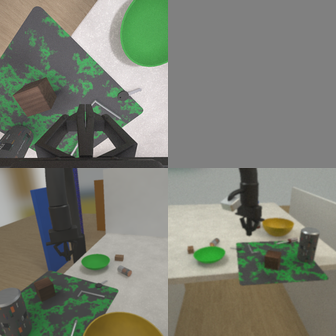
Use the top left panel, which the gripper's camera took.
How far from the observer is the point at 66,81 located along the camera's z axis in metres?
0.233

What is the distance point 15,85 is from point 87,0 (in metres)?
1.019

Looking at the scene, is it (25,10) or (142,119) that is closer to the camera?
(142,119)

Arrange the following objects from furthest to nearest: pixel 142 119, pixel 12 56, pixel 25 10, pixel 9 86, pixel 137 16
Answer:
pixel 25 10 → pixel 142 119 → pixel 9 86 → pixel 12 56 → pixel 137 16

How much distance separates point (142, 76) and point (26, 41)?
242 mm

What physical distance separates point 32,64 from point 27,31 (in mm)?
60

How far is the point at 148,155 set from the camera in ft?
1.074

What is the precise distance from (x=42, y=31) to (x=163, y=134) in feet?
1.257

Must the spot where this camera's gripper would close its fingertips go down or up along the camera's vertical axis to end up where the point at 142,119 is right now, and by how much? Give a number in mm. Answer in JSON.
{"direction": "down", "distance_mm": 58}

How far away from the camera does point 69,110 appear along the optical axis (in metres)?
0.261

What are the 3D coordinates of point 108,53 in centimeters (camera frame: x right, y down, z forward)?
(4.8, -6.0, 21.3)

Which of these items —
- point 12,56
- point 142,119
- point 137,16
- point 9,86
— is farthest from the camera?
point 142,119

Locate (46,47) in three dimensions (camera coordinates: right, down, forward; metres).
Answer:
(-0.071, -0.070, 0.206)

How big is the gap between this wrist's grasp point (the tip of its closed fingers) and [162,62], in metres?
0.164

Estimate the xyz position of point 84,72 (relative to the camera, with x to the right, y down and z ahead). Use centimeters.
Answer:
(0.0, -2.3, 22.6)

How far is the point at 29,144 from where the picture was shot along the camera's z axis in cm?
26.4

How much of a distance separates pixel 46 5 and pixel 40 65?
998 millimetres

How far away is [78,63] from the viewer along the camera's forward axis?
219 mm

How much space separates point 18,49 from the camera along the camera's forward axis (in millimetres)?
208

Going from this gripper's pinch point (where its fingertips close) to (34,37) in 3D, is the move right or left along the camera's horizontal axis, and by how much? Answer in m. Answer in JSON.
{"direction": "left", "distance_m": 0.092}

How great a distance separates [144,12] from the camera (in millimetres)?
185

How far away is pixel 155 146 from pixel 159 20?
32.2 cm

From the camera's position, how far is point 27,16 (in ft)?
0.614

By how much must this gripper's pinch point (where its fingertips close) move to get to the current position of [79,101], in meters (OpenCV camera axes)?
(-0.012, 0.009, 0.115)

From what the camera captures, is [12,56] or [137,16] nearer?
[137,16]

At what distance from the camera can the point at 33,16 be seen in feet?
0.614

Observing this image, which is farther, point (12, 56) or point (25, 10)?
point (25, 10)
